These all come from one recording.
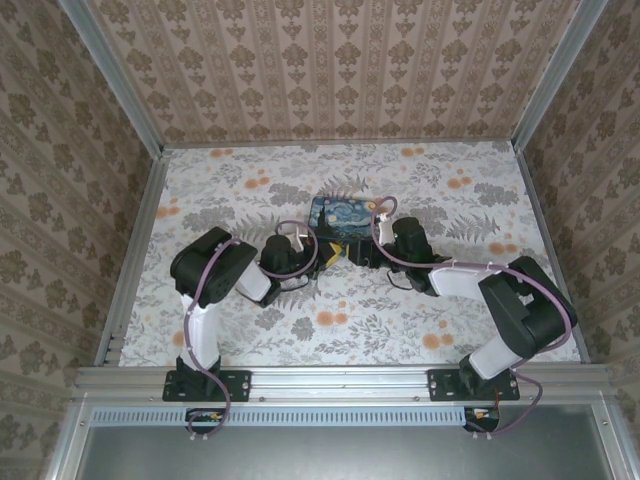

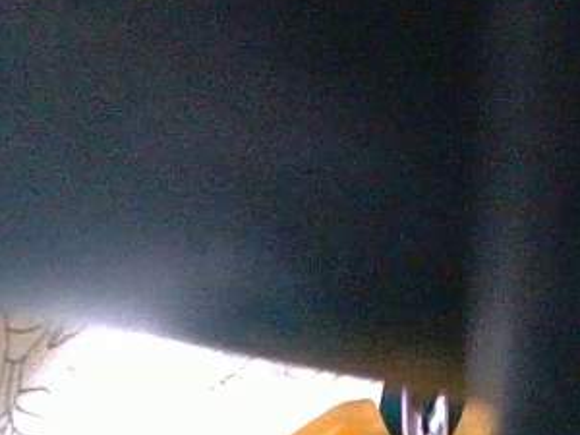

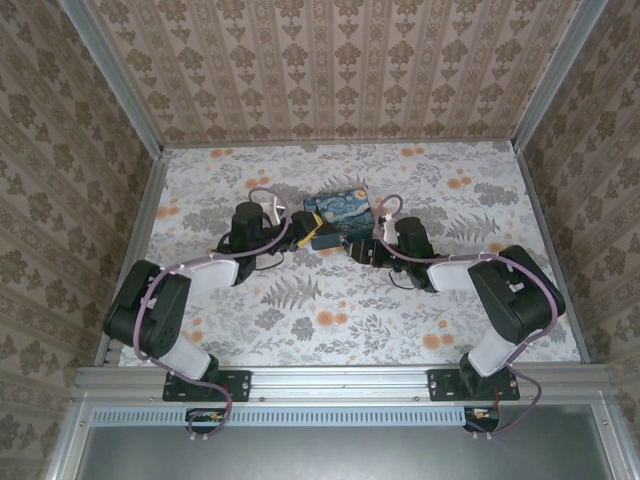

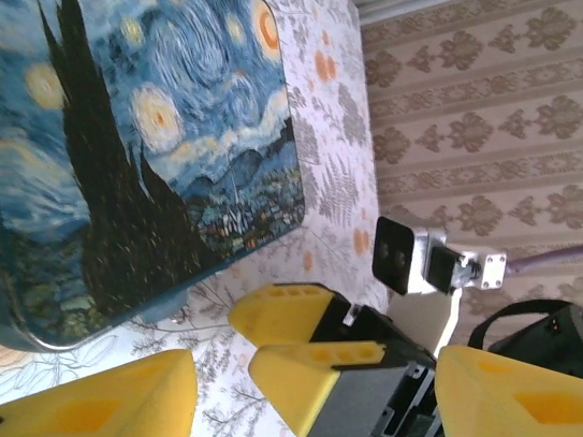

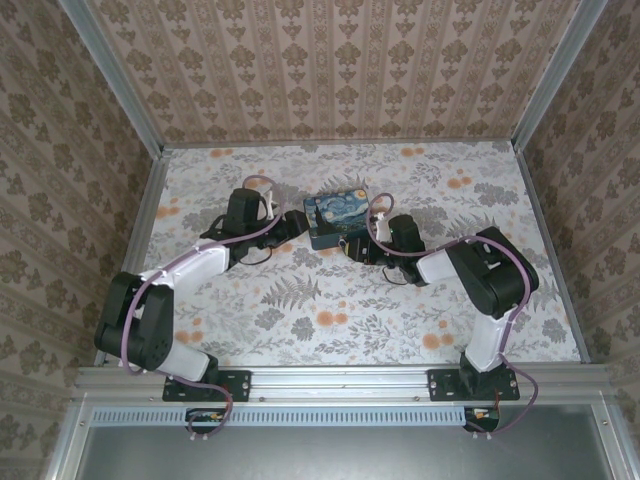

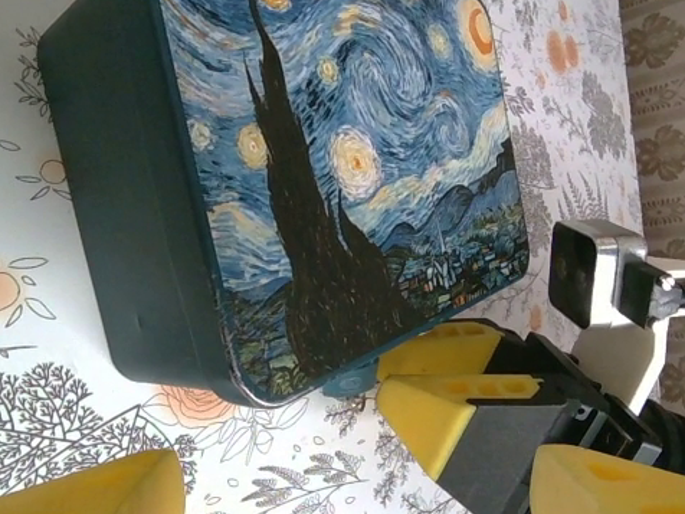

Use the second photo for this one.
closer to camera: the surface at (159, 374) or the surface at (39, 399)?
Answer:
surface at (39, 399)
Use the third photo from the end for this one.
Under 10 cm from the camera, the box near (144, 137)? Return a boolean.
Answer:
False
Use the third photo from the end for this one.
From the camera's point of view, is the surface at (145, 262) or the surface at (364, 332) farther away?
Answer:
surface at (364, 332)
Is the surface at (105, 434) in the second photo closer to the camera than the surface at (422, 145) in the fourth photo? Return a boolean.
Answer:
True
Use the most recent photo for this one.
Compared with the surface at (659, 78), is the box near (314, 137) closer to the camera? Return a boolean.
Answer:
True
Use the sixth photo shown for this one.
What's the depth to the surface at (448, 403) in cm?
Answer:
20.6
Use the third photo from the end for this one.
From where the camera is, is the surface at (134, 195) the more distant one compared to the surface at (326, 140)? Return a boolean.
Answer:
False
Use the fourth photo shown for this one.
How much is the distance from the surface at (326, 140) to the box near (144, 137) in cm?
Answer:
39.0
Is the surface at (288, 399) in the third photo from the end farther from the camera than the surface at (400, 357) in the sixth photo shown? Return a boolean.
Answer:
False
